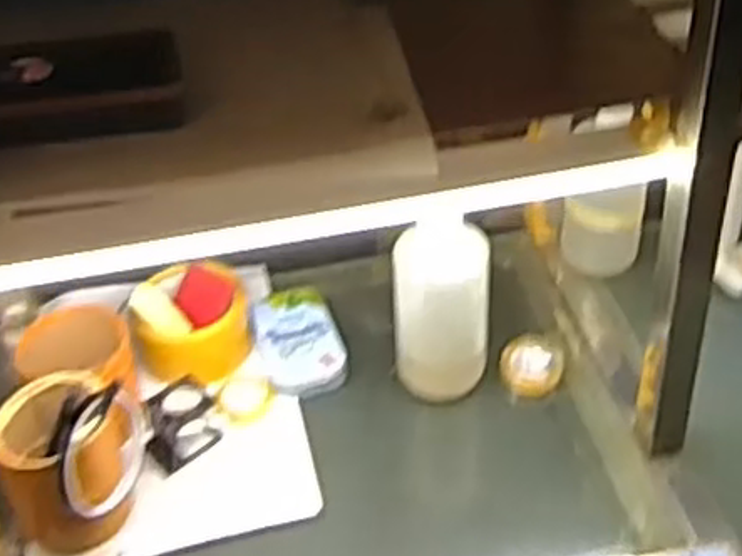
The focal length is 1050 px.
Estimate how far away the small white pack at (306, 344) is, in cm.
91.9
